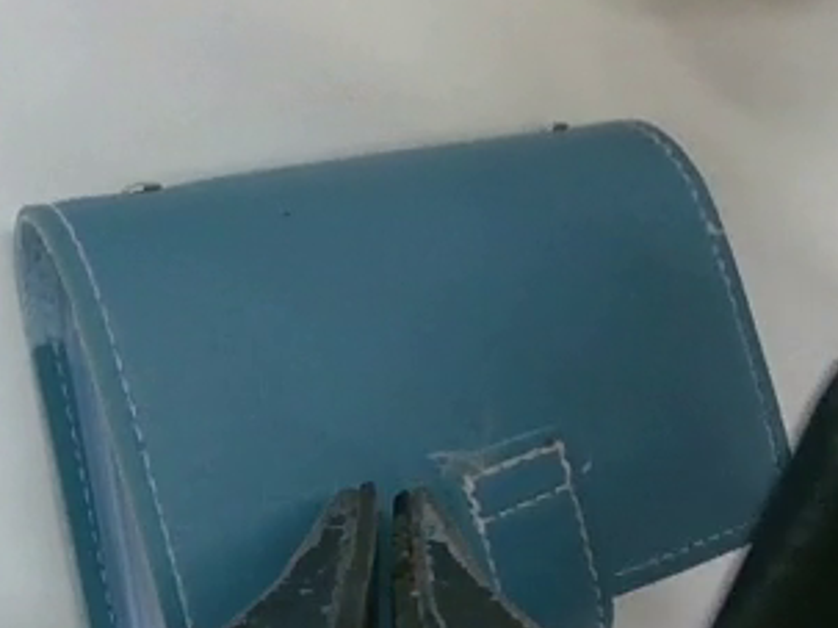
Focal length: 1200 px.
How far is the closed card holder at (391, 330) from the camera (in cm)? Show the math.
Actual span ≈ 10.6 cm
Edge pixels: (55, 471), (763, 365)
Apparent span = sqrt((763 - 55)^2 + (471 - 365)^2) = 716 px
Depth = focal length * actual span / apparent span = 1200 * 10.6 / 716 = 17.8 cm
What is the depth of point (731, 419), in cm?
18.1
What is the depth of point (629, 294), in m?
0.179
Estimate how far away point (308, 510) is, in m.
0.152
